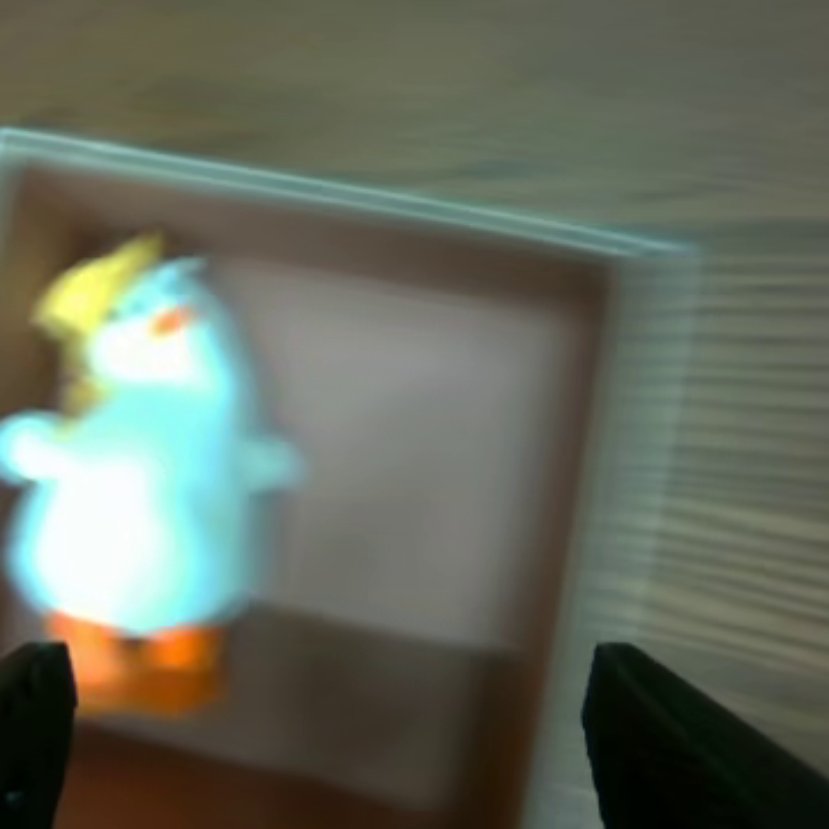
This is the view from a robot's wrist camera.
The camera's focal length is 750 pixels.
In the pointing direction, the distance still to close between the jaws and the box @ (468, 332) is 199 mm.
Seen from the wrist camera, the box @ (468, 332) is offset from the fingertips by 57 mm right.
